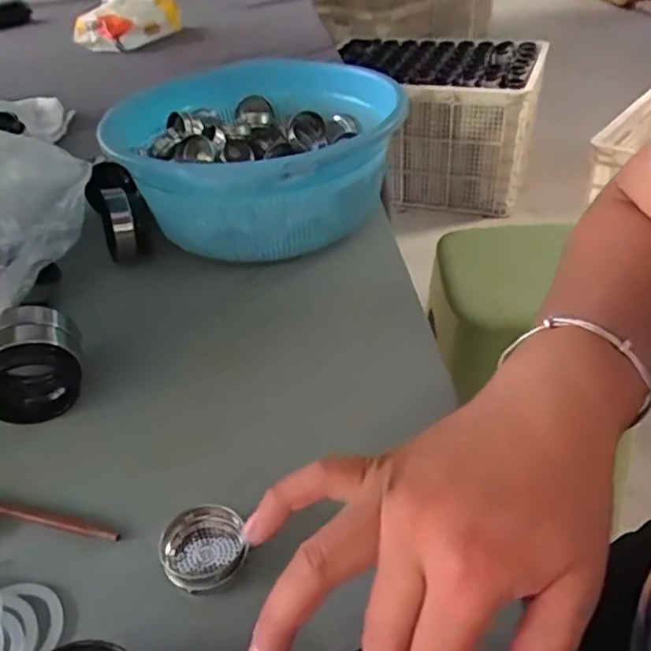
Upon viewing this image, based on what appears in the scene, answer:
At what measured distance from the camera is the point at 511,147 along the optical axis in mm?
1876

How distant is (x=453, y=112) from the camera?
6.137 feet

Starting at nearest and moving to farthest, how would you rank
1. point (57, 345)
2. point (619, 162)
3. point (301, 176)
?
point (57, 345), point (301, 176), point (619, 162)

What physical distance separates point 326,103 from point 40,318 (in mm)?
396

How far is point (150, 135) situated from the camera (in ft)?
2.12

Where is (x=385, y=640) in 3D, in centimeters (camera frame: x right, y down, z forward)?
(2.2, 11.6, 22.6)

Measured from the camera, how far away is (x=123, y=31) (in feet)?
4.18

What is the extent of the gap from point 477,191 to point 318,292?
1.53m

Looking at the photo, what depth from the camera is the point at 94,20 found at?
4.439ft

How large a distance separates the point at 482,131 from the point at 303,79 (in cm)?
134.2

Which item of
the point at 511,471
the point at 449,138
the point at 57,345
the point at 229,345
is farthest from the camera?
the point at 449,138

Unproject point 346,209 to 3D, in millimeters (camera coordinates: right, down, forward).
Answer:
(19, -105, 555)

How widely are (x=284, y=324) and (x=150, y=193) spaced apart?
0.533ft

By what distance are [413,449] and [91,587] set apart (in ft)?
0.66

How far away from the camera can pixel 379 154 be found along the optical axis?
54.3 centimetres

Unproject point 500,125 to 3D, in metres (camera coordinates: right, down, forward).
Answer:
(0.531, -0.608, 1.874)

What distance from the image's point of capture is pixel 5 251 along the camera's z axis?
0.46 m

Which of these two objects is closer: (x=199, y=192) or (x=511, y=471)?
(x=511, y=471)

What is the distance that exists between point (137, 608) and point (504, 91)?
187.9 centimetres

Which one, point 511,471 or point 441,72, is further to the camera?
point 441,72

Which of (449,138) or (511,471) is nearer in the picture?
(511,471)

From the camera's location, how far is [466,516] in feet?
0.72

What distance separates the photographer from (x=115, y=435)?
1.484 feet
